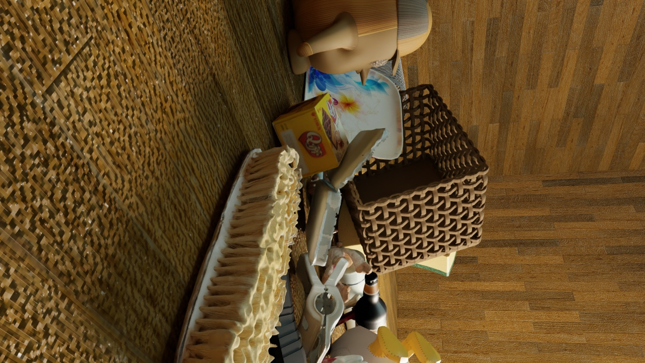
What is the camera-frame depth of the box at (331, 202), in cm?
61.8
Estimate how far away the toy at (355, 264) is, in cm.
83.5
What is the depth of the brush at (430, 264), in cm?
99.9
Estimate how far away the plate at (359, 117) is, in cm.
78.3
